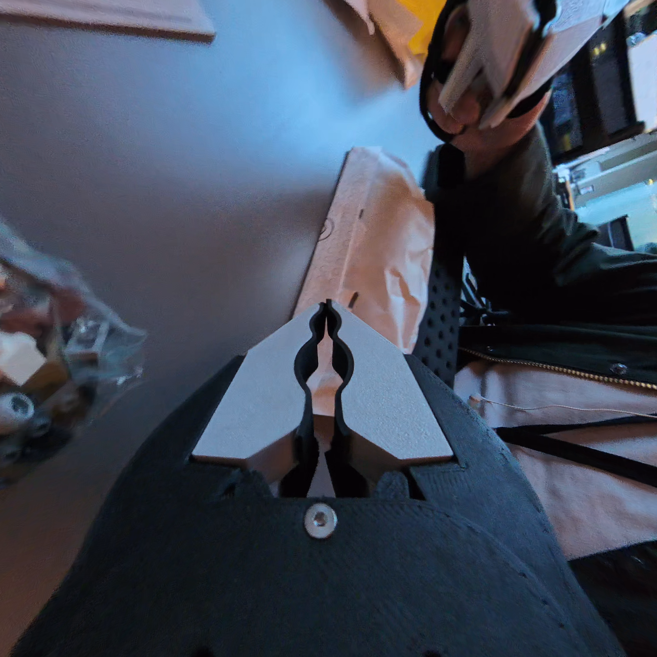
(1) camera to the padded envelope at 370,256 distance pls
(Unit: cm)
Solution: 21.1 centimetres
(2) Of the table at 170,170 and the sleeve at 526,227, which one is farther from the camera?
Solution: The sleeve
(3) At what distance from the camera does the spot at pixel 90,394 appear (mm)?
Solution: 88 millimetres
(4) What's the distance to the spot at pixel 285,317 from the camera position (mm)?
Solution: 174 millimetres
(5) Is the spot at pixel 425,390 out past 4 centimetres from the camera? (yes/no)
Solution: Yes
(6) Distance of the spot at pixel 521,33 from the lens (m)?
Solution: 0.111 metres
